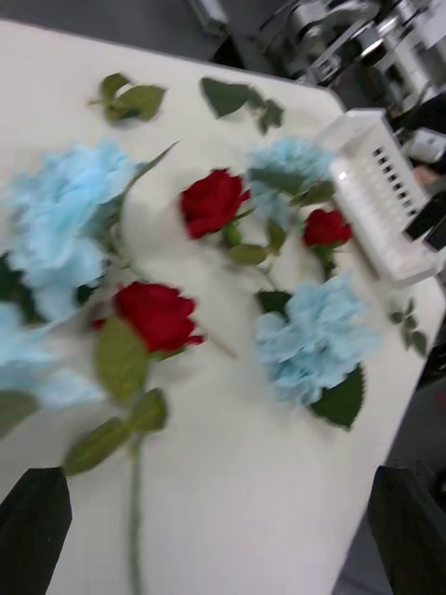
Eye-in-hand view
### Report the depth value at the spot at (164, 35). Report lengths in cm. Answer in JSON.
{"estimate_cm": 206.5}

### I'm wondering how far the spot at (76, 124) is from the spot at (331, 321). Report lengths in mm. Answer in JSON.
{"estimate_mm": 363}

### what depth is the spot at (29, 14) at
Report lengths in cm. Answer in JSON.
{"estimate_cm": 148.9}

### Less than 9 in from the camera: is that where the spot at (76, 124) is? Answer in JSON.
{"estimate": false}

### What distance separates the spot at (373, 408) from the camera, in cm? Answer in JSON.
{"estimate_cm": 59.4}

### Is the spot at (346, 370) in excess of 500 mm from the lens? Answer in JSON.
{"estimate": false}

